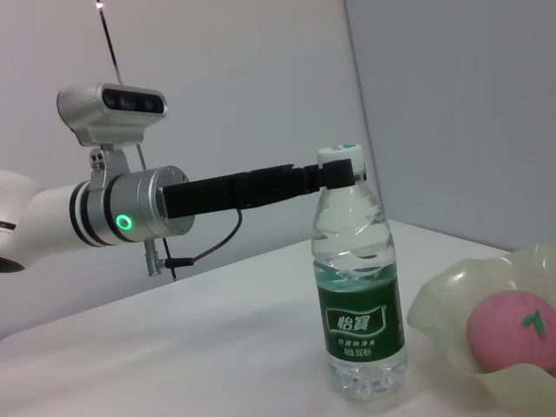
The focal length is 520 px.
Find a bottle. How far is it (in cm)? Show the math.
Location: (352, 242)
Edges: (316, 278), (395, 268)
Size in pixels = √((395 − 316)² + (278 − 268)²) = 80 px
True size ≈ 5.7 cm
Depth = focal length × true size / size in pixels = 520 × 5.7 / 80 = 37.0 cm
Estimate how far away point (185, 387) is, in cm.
47.1
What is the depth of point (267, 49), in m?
0.800
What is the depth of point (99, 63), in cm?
74.1
